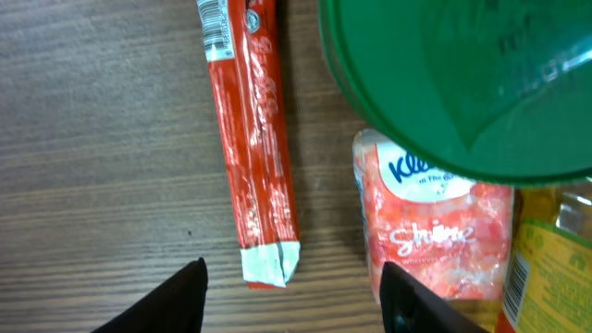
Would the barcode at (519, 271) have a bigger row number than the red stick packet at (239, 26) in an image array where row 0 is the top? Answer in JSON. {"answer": "yes"}
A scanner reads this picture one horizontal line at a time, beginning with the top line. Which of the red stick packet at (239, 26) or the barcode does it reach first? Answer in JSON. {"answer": "the red stick packet"}
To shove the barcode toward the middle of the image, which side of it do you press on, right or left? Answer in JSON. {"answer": "right"}
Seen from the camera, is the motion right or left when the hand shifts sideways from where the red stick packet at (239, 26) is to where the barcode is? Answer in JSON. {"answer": "right"}
